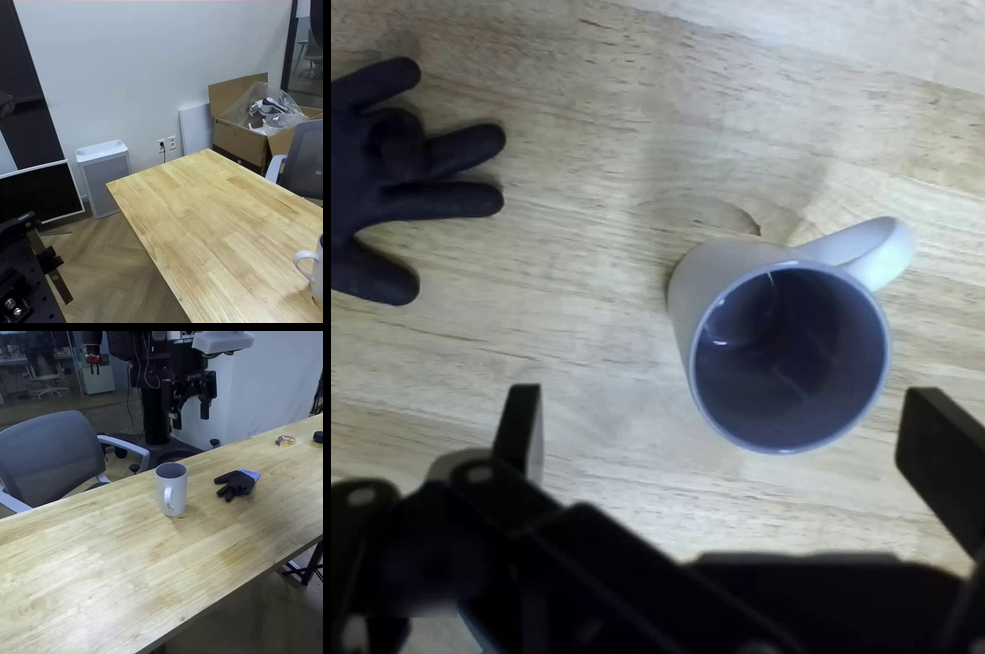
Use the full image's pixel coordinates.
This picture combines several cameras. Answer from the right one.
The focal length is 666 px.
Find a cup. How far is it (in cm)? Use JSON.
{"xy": [787, 359], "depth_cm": 34.8}
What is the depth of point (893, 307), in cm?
40.1
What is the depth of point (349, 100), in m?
0.343
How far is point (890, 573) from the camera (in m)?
0.094
